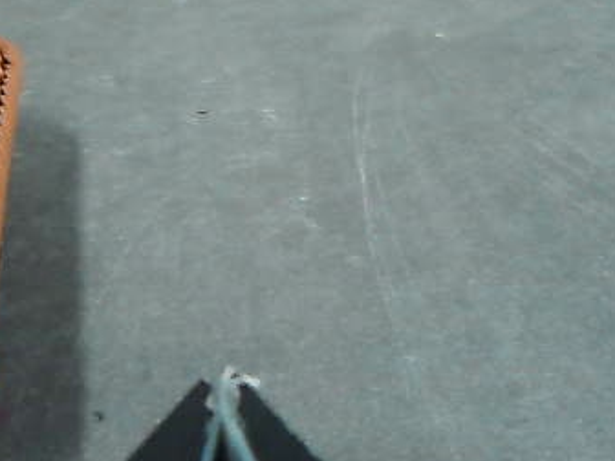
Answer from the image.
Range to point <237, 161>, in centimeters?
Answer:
Close to 44 cm.
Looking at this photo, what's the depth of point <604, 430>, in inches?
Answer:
About 12 in from the camera.
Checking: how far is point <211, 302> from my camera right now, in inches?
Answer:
It's roughly 13 in from the lens.
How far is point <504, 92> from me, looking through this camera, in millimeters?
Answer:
Maybe 540 mm.
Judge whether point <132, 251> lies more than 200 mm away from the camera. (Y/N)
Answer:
Y
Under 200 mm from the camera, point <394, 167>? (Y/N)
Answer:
N
